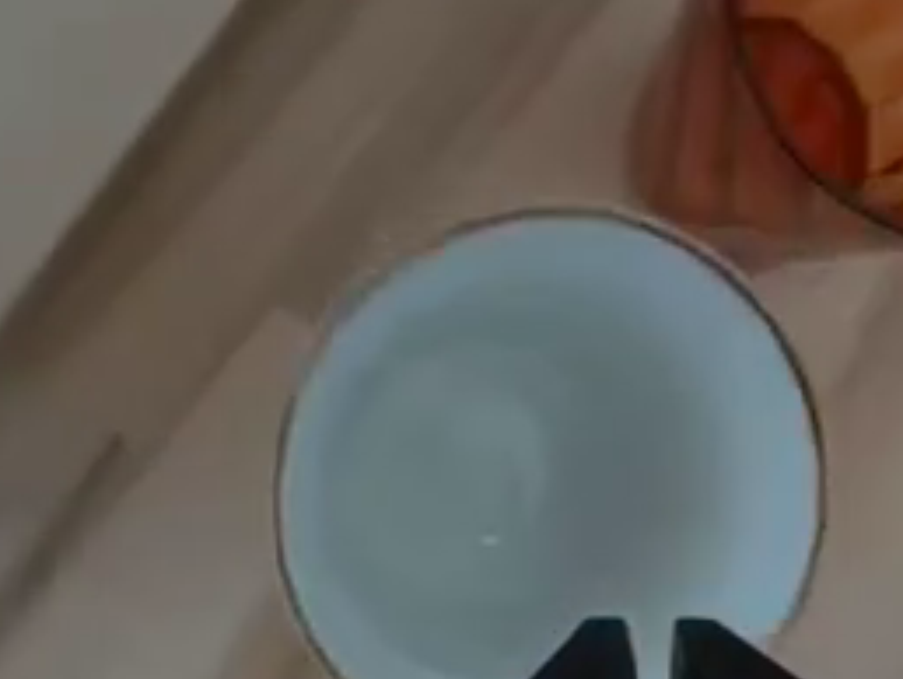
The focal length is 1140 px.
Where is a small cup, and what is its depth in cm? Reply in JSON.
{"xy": [551, 432], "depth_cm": 18.5}
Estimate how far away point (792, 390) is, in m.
0.189
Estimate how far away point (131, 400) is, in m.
0.282
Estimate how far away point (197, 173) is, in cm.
28.2
